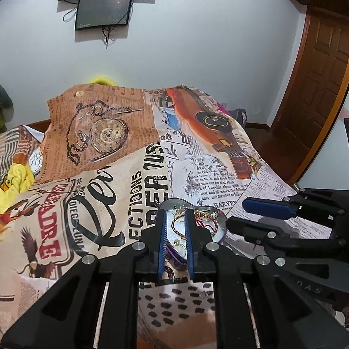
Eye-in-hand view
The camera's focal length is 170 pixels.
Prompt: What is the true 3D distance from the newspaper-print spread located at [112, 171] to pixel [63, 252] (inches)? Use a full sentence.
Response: From the newspaper-print spread located at [112, 171] to pixel [63, 252] it is 7.4 in.

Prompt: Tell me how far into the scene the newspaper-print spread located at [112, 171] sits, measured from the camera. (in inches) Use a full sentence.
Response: The estimated depth of the newspaper-print spread located at [112, 171] from the camera is 12.7 in.

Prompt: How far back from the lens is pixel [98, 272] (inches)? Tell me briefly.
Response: The picture puts pixel [98, 272] at a depth of 2.4 in.

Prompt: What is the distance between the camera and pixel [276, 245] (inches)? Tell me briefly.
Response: The distance between the lens and pixel [276, 245] is 3.5 in.

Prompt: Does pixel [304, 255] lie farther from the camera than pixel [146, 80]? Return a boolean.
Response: False

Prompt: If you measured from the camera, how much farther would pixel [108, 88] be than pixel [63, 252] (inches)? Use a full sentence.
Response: Compared with pixel [63, 252], pixel [108, 88] is farther from the lens by 16.7 in.

